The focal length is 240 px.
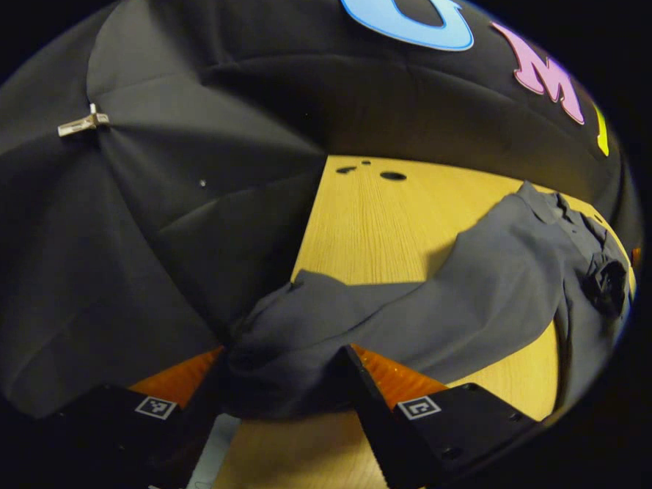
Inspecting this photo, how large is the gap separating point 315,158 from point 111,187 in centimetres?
43.8

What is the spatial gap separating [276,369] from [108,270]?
0.378 meters

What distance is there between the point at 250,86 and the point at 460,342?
54.1cm

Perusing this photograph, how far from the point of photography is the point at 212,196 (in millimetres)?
433

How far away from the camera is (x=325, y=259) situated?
247 mm

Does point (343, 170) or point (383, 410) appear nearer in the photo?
point (383, 410)

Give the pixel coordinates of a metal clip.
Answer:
(81,122)

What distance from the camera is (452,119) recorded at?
0.398 metres

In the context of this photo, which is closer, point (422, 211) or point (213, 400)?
point (213, 400)

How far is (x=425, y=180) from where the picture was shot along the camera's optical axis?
0.426 metres

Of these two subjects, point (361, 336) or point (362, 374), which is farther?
point (361, 336)

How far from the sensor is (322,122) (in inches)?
17.48

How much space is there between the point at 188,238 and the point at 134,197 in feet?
0.494

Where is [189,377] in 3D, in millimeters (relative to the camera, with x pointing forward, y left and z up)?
(85, 65, -77)

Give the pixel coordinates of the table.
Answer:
(369, 221)

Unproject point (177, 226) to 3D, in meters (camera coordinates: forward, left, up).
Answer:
(0.398, 0.292, 0.042)

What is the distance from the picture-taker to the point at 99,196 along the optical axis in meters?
0.249

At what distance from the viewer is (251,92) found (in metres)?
0.359

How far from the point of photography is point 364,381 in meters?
0.097
